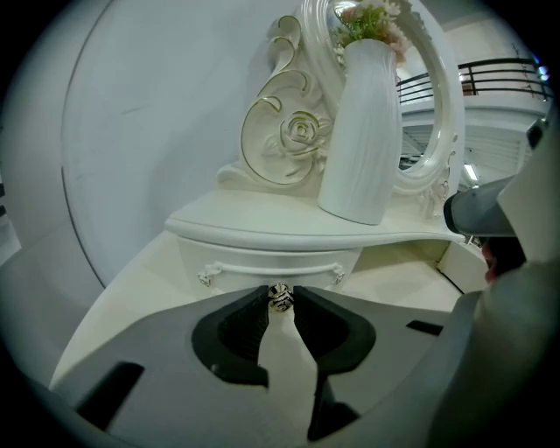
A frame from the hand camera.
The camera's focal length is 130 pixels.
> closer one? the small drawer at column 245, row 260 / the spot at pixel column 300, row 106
the small drawer at column 245, row 260
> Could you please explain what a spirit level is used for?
A spirit level is used to check whether a surface is perfectly horizontal or vertical.
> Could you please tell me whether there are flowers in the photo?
Yes, there are flowers near the top of the photo.
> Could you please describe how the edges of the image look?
The corners of the image are dark and the view is curved, as with a wide-angle lens.
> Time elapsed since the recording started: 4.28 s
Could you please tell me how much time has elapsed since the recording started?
4.28 s
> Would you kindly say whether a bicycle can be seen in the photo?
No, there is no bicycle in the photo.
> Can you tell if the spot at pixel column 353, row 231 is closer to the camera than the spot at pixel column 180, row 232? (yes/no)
no
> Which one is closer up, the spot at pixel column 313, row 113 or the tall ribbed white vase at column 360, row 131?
the tall ribbed white vase at column 360, row 131
